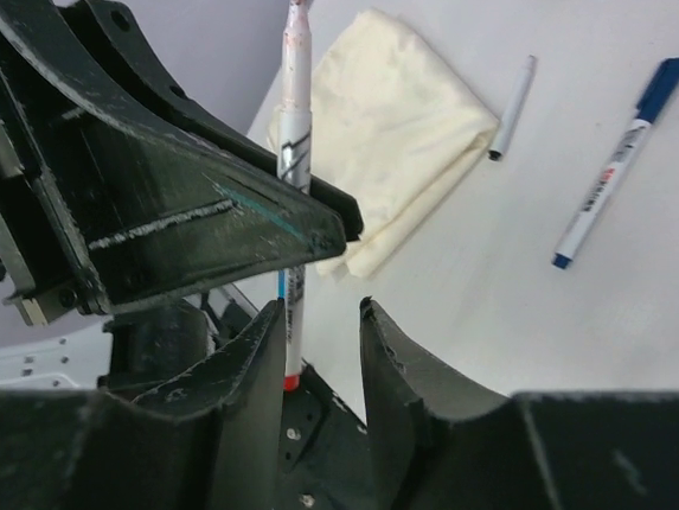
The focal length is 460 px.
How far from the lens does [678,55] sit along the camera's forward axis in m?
0.282

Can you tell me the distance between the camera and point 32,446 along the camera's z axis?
0.032 meters

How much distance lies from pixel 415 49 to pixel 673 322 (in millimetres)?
303

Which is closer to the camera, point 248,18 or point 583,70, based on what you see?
point 583,70

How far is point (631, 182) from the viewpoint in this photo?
0.280 meters

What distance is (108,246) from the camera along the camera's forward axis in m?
0.142

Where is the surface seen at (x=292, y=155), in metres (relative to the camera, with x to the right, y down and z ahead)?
(-0.014, -0.029, 0.133)

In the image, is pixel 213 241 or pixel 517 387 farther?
pixel 517 387

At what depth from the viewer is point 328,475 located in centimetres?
36.7

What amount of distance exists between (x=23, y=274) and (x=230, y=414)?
11.2 centimetres

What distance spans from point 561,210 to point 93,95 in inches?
10.97

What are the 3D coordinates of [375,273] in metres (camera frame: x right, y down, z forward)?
(0.030, 0.016, 0.399)

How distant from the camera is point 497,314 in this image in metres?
0.314

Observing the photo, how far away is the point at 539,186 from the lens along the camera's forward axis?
319mm

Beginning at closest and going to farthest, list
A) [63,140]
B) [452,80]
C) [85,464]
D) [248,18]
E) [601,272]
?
1. [85,464]
2. [63,140]
3. [601,272]
4. [452,80]
5. [248,18]

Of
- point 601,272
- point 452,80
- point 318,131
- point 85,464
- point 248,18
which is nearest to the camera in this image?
point 85,464

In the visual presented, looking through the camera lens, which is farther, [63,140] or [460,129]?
[460,129]

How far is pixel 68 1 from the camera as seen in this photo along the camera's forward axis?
19.82 inches

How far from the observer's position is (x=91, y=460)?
0.108 ft

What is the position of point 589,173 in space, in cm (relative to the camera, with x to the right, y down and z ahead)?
(16.0, -5.2, 29.8)

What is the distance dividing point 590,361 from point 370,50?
34.5 centimetres

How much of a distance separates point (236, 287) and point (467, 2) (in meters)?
0.377

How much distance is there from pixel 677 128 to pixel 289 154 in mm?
255
